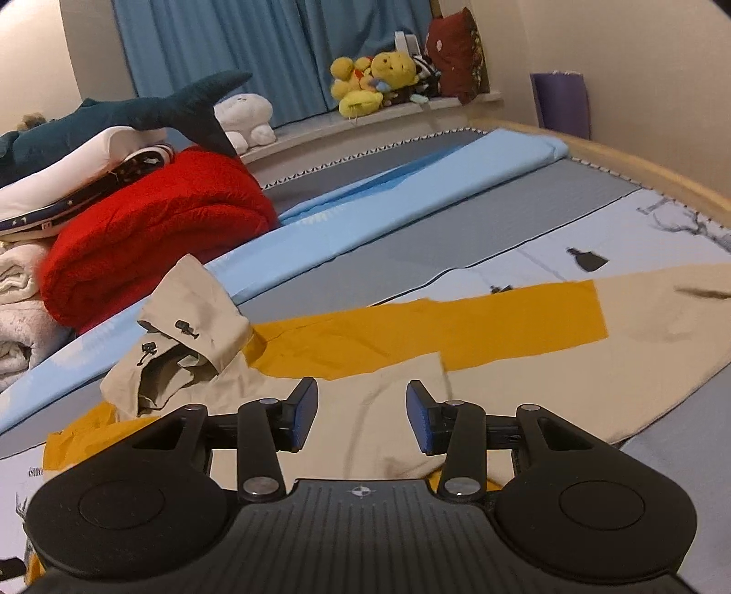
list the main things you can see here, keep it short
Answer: bed, cream and mustard cloth, red fluffy bundle, plush toys, curtains, black gripper
I need to know: is point x=584, y=458 nearer the camera than the dark blue plush shark seen at x=150, y=110 is?
Answer: yes
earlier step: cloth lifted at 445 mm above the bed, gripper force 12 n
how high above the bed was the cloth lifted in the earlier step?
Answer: it was lifted 445 mm above the bed.
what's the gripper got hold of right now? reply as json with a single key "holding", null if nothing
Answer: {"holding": null}
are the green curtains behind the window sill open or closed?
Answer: the curtains there are blue, not green, and they look drawn closed.
